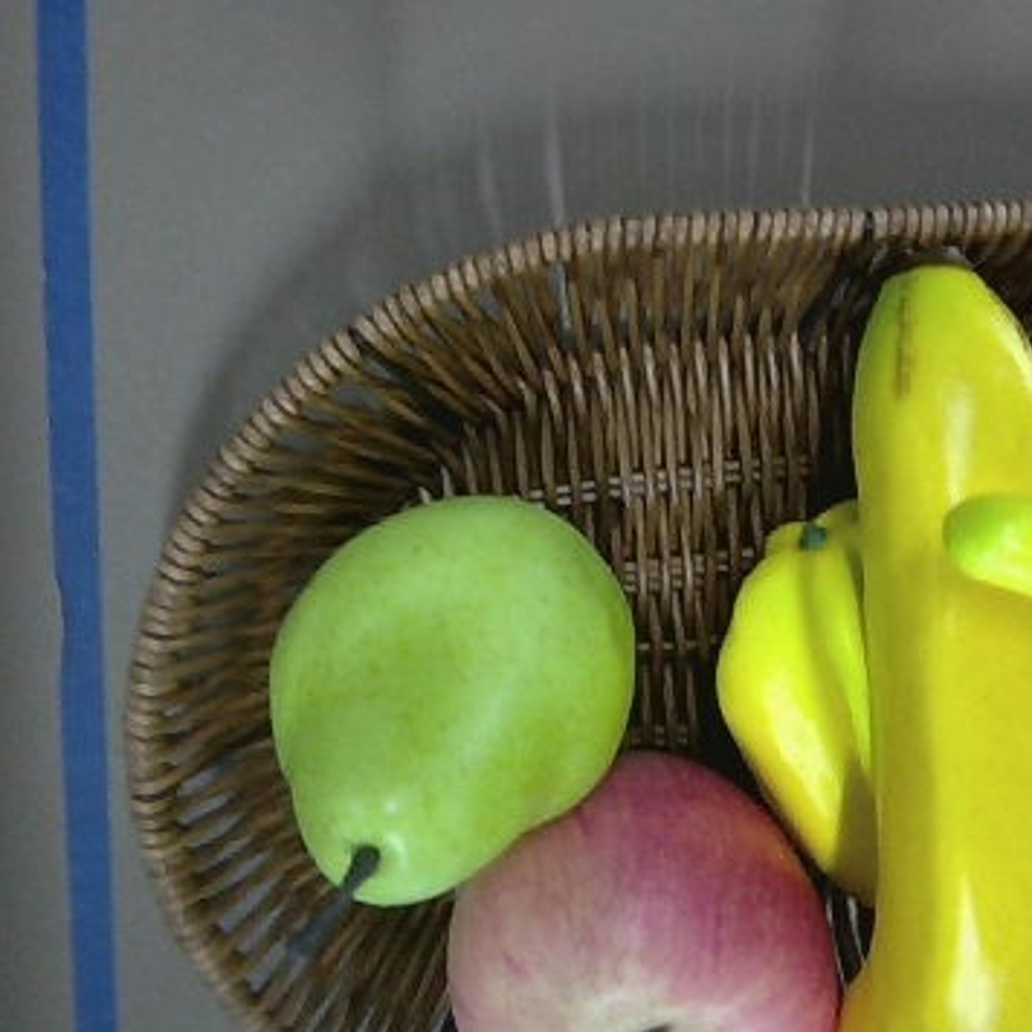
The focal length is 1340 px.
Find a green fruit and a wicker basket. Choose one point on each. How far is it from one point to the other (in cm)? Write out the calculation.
Green fruit: at (456, 650), depth ≈ 24.5 cm
Wicker basket: at (642, 375), depth ≈ 30.2 cm
Difference in the image plane ≈ 6.1 cm
Depth difference = 30.2 − 24.5 = 5.7 cm
Straight-line distance = √(difference in the image plane² + depth difference²) = √(6.1² + 5.7²) = 8.3 cm
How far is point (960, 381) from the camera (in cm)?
24.6
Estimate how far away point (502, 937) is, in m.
0.264
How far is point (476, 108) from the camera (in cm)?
29.1
